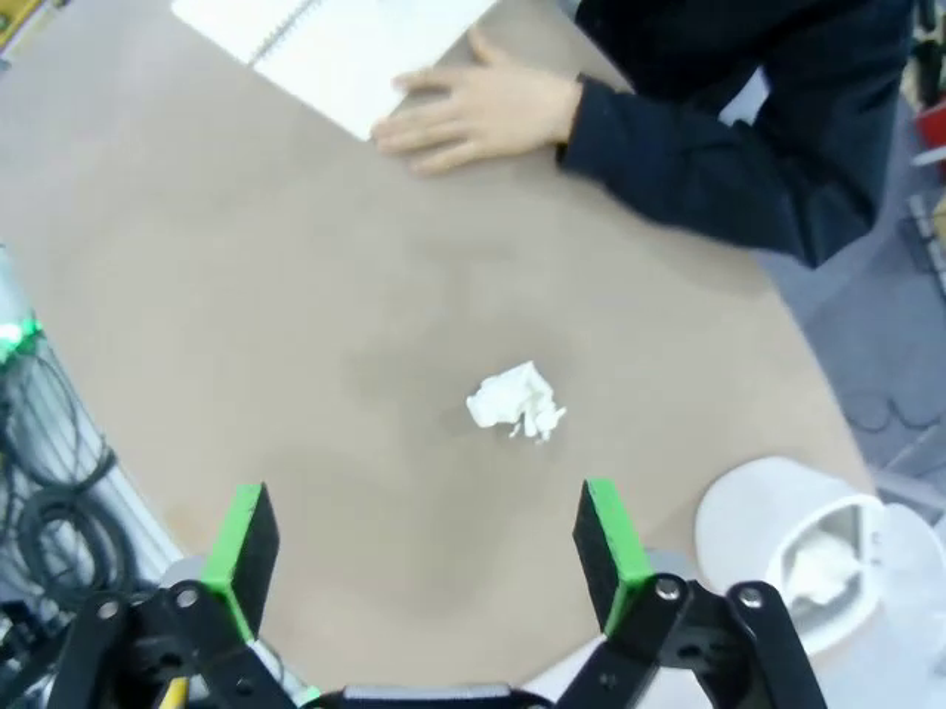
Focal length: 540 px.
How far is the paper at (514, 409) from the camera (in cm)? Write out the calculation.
Real size ≈ 6.0 cm
Edge pixels: (487, 427), (550, 388)
Size in pixels = √((550 − 487)² + (427 − 388)²) = 74 px
Distance from the camera = focal length × real size ÷ size in pixels = 540 × 6.0 ÷ 74 = 43.8 cm
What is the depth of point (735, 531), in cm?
38.2
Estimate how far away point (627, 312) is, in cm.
43.8
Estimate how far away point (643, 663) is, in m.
0.08
